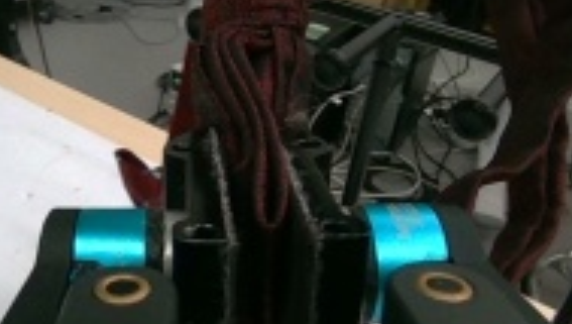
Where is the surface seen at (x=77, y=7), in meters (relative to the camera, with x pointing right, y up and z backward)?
(-0.851, 0.632, -2.584)

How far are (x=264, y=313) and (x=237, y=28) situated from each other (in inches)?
1.61

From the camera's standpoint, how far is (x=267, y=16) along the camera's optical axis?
0.320 ft

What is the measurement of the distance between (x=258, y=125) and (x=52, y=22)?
2.55 meters

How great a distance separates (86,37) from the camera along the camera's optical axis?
234.1cm

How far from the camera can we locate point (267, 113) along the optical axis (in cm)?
9.8

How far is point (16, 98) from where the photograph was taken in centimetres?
53.7

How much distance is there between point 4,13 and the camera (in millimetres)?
1389

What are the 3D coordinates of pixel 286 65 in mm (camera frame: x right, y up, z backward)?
(0, 15, -100)

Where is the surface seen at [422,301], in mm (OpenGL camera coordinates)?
(14, -14, -71)

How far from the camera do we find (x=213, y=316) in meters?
0.08

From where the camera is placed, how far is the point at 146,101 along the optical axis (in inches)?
78.79

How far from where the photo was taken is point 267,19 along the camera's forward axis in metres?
0.10

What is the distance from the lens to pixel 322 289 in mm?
81
